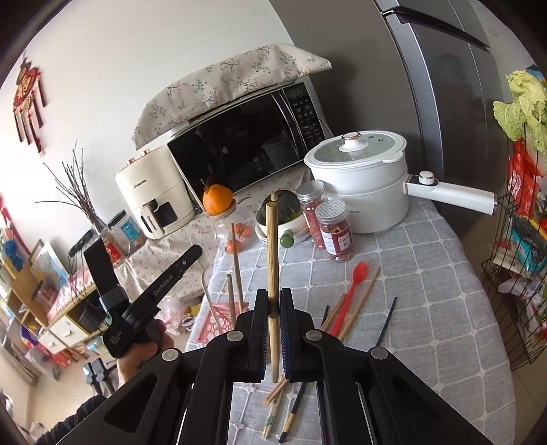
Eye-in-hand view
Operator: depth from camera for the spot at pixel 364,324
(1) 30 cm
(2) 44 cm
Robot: (1)
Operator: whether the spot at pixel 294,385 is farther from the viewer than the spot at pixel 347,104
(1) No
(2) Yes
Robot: (1)
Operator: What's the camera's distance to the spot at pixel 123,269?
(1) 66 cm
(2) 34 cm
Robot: (1)
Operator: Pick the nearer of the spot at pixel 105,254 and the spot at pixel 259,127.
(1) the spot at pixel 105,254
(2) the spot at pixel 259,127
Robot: (1)
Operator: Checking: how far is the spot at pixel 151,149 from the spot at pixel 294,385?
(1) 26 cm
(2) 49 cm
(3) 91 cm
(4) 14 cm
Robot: (3)
